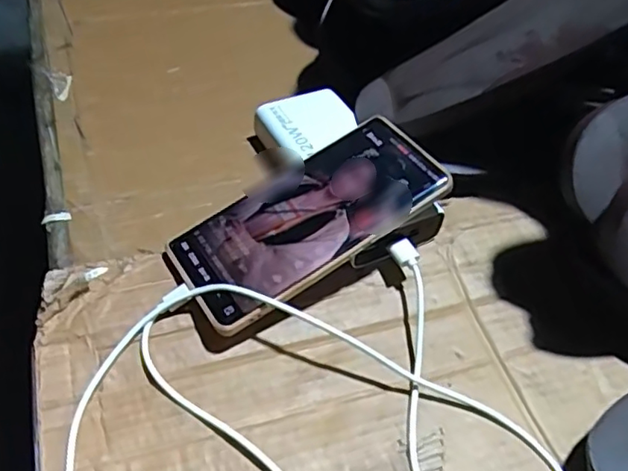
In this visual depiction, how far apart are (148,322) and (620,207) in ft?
0.851

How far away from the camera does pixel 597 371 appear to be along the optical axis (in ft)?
1.166

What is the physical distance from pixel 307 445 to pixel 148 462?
81 millimetres

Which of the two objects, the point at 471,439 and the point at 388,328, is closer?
the point at 471,439

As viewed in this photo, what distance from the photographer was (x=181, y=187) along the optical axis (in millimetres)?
407

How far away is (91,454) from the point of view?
291 millimetres

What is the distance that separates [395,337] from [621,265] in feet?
0.419

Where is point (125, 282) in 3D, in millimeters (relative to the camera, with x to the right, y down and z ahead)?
(-111, 28, 348)

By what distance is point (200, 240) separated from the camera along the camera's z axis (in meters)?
0.357

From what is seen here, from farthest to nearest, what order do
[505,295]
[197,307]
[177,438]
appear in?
[505,295], [197,307], [177,438]

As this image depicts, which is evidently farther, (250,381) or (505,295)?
(505,295)

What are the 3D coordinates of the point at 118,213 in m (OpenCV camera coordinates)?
(-0.129, -0.014, 0.388)

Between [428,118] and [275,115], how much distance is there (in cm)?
10.8

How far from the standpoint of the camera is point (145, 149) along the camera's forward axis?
0.436m

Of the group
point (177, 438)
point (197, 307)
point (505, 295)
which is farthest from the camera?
point (505, 295)

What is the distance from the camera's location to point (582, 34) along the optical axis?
352 millimetres

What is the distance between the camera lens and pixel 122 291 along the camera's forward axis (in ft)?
1.131

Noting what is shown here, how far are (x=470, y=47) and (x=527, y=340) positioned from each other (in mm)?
195

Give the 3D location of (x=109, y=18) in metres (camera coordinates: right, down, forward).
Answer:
(-0.199, -0.211, 0.575)

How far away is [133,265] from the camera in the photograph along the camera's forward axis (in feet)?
1.170

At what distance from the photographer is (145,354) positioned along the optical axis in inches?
12.83

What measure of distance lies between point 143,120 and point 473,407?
313mm

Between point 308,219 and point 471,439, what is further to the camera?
point 308,219
